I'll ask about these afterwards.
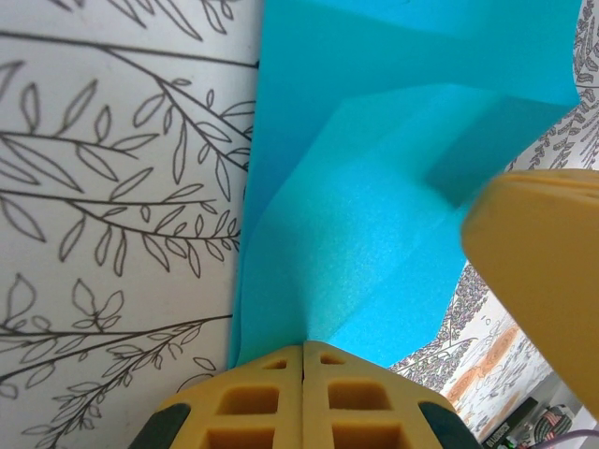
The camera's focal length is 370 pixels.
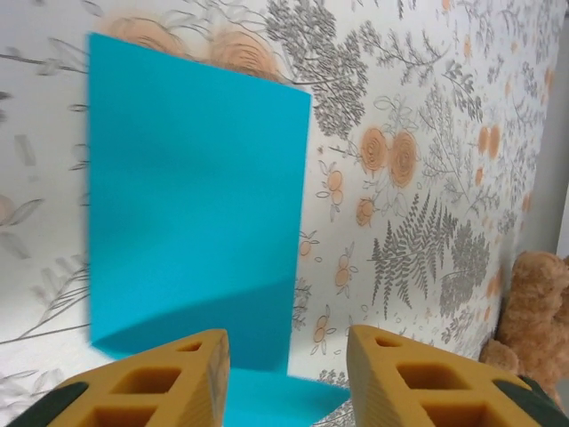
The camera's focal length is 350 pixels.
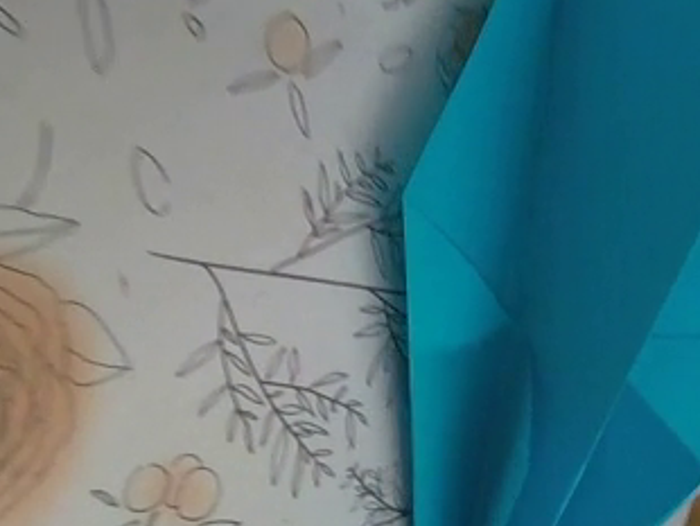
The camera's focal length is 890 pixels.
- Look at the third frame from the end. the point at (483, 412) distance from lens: 295mm.
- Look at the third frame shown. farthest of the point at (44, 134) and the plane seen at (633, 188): The plane seen at (633, 188).
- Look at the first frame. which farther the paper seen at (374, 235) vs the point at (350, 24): The paper seen at (374, 235).
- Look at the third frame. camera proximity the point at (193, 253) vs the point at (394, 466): The point at (193, 253).
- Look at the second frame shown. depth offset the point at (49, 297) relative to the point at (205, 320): -41mm.
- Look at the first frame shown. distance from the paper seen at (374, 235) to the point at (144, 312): 54mm.
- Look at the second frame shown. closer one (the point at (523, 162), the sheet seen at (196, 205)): The sheet seen at (196, 205).
